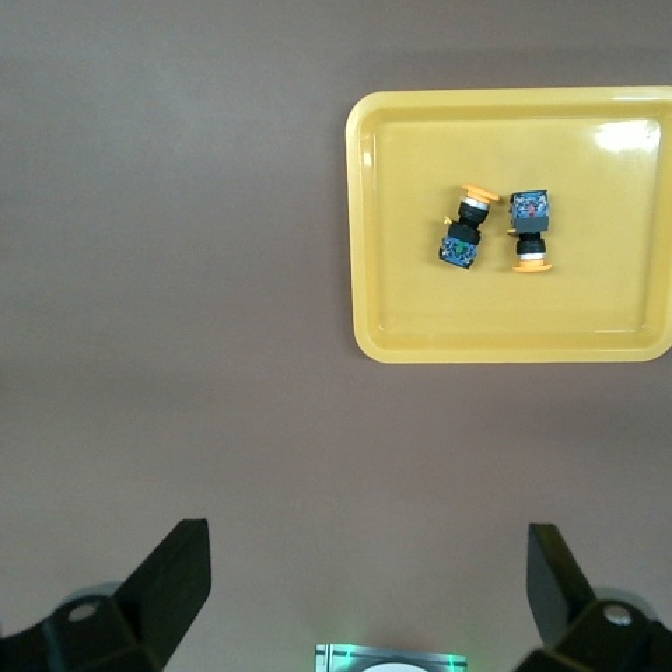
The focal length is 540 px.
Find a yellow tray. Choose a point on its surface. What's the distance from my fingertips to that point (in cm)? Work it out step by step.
Where the fingertips would meet: at (373, 535), depth ≈ 16.4 cm
Yellow tray: at (612, 153), depth ≈ 53.4 cm
Forward = object depth − fingertip depth = 53.4 − 16.4 = 37.0 cm
Right of the fingertips ≈ 21.2 cm
Down from the fingertips ≈ -24.3 cm
Total distance = √(forward² + right² + down²) = √(37.0² + 21.2² + (-24.3)²) = 49.1 cm
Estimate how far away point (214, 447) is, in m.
0.63
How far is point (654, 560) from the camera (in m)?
0.64
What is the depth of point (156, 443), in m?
0.63
